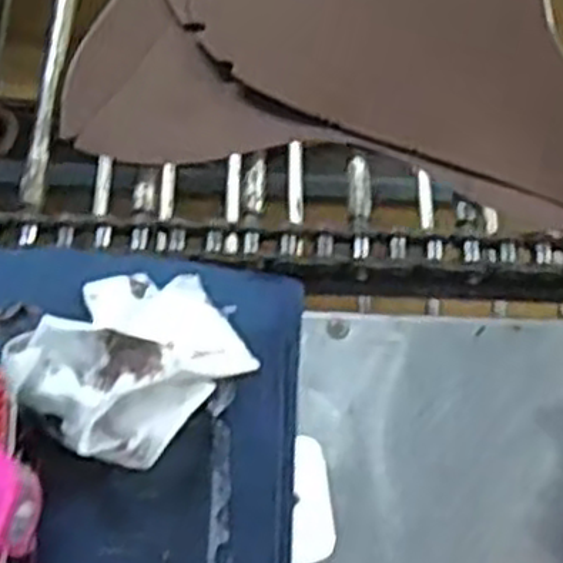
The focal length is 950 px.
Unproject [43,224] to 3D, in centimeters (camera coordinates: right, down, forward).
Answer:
(-12.3, -3.0, 49.1)

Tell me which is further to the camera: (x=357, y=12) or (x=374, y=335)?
(x=357, y=12)

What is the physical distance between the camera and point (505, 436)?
44.8cm

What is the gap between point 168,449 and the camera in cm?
42.5

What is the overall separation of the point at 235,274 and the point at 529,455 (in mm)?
158

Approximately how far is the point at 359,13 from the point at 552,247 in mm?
174

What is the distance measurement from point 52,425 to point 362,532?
13.9 centimetres

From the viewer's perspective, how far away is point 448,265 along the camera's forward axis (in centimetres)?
49.8

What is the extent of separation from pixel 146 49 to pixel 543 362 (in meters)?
0.268

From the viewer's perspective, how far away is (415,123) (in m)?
0.523

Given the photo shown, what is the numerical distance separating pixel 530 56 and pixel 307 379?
0.238m

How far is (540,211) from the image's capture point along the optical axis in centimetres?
50.7

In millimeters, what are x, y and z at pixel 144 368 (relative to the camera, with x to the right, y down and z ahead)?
(-55, 34, 394)

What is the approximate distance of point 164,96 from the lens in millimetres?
509

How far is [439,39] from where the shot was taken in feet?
1.788

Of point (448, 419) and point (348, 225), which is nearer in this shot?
point (448, 419)

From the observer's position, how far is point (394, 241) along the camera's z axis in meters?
0.501

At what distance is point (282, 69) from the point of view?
0.524 metres

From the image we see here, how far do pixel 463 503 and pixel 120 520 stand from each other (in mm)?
148

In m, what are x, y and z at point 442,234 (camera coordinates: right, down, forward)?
(0.085, -0.026, 0.505)
